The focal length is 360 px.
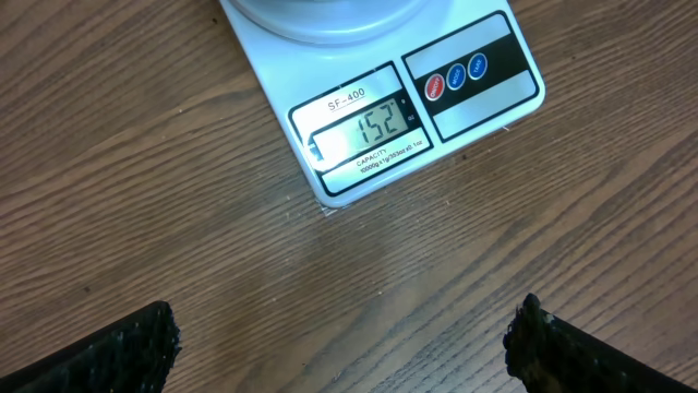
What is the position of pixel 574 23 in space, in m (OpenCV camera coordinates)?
(0.147, -0.114, 0.230)

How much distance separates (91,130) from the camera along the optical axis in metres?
0.218

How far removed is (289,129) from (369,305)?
0.113m

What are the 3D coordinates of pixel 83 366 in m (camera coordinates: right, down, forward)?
(-0.049, 0.031, 0.065)

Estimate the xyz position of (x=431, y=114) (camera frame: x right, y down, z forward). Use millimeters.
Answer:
(47, -48, 206)

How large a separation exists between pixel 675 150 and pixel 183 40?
0.322m

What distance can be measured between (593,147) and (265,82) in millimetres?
208

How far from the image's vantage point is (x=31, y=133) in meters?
0.217

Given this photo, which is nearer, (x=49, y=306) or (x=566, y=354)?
(x=566, y=354)

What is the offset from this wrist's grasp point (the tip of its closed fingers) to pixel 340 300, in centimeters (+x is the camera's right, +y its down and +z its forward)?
(-0.5, 2.8, 11.7)

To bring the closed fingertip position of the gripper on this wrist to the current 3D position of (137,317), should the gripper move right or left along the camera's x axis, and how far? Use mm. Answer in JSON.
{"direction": "left", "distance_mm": 48}

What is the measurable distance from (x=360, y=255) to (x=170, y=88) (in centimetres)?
15.8

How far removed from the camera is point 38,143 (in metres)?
0.217

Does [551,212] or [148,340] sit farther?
[551,212]

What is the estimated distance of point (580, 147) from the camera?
8.79 inches

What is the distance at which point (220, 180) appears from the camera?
0.217 m

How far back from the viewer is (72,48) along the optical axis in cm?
22.3

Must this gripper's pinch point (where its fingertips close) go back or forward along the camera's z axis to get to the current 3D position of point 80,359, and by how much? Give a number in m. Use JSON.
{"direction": "back", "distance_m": 0.031}

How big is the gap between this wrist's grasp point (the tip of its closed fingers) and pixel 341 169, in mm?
119

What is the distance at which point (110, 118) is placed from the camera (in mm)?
219

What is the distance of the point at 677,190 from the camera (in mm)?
222

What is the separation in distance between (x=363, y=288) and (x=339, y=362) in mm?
46

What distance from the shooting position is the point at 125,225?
0.213 m

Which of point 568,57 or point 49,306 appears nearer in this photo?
point 49,306
